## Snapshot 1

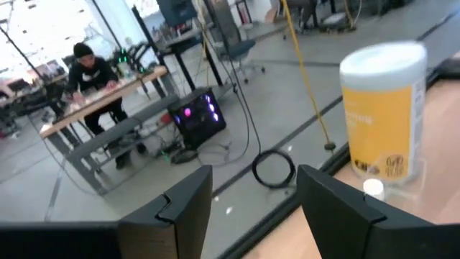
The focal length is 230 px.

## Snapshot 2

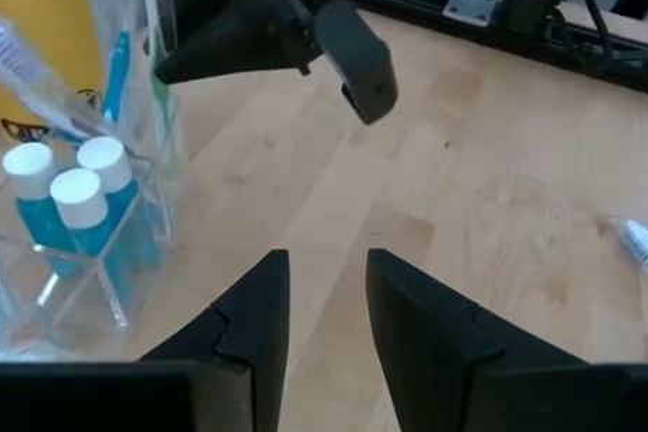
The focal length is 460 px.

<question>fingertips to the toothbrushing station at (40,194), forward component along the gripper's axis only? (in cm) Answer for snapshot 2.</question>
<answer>11.2 cm</answer>
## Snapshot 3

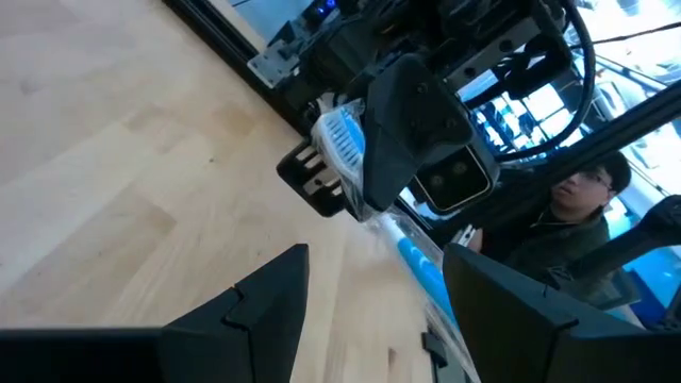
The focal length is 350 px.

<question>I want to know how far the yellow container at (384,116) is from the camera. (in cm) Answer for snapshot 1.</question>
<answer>32.6 cm</answer>
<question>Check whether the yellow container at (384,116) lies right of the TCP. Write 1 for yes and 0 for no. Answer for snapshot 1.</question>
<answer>1</answer>
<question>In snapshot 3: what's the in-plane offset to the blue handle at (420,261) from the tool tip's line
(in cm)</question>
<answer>right: 2.0 cm, down: 1.5 cm</answer>
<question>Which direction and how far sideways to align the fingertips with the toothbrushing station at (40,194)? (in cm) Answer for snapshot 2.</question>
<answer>left: 13.0 cm</answer>
